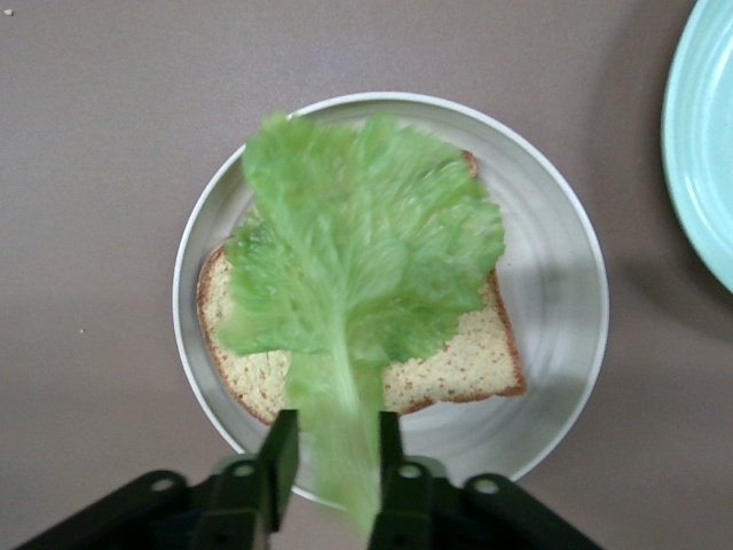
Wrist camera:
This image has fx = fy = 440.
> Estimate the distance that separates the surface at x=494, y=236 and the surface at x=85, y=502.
28.5 cm.
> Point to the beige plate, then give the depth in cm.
x=550, y=298, 21.0 cm
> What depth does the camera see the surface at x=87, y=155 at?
23.1 cm.
